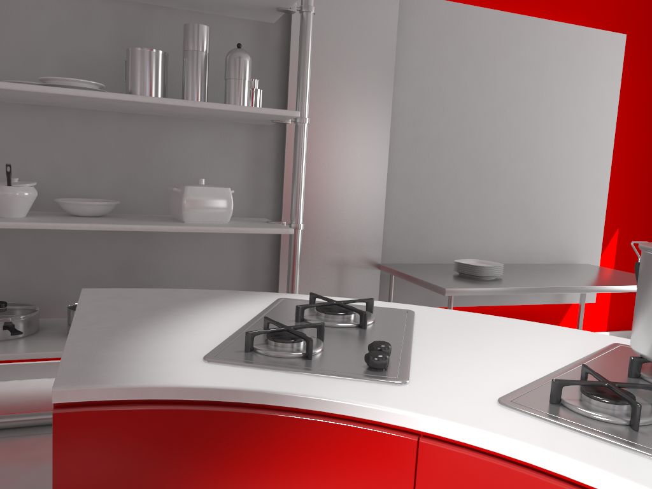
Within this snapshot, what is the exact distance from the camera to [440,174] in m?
3.37

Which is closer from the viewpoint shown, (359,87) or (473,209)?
(359,87)

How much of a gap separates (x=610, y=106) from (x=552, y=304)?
1367 mm

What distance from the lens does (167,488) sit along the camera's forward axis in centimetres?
74

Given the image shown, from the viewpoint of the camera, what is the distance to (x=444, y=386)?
0.78 meters

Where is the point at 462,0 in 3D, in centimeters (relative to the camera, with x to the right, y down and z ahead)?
(87, -155, 360)

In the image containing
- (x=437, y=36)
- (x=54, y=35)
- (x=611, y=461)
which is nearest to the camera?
(x=611, y=461)

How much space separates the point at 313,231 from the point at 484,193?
116cm

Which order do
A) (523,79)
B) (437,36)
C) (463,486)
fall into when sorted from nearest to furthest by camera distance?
(463,486)
(437,36)
(523,79)

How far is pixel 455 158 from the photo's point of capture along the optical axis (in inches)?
134

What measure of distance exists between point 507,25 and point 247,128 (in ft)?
5.64

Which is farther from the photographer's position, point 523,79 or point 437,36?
point 523,79

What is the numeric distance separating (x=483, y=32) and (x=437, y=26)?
1.03 ft

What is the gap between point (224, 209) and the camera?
2535 millimetres

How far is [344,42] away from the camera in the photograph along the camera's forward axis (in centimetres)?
299

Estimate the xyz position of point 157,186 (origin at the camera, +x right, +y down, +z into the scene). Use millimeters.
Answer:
(-843, -289, 2828)

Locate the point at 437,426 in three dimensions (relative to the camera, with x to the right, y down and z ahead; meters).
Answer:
(0.13, 0.22, 0.67)

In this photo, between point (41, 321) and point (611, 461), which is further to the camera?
point (41, 321)

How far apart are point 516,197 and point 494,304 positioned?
2.27ft

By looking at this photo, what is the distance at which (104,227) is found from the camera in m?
2.23

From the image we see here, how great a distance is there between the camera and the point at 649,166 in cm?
432

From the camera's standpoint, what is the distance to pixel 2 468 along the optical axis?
2.13 metres

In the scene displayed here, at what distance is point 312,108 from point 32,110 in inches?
52.7
